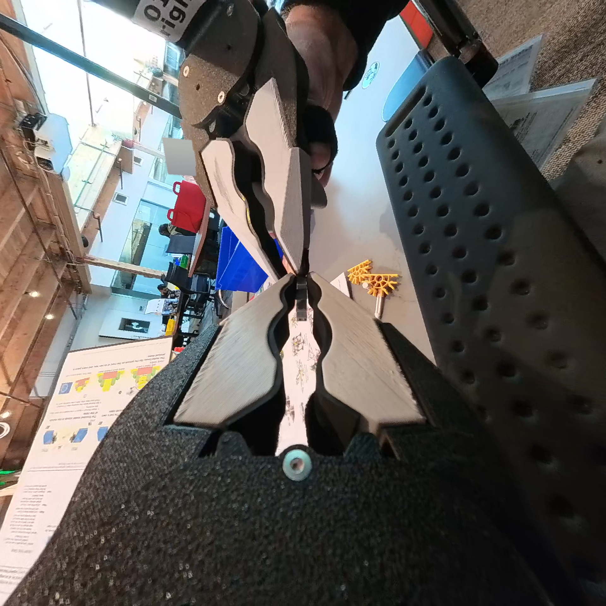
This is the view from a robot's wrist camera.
In this image, the depth of pixel 278,77 is roughly 13 cm.
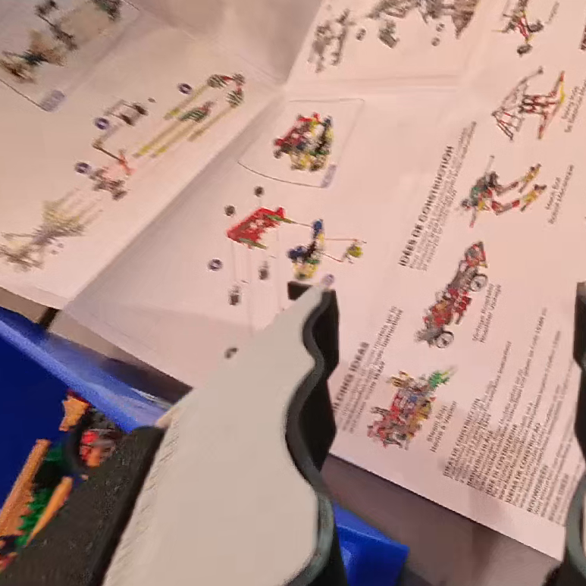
In this image, the depth of pixel 68,10 is roughly 41 cm.
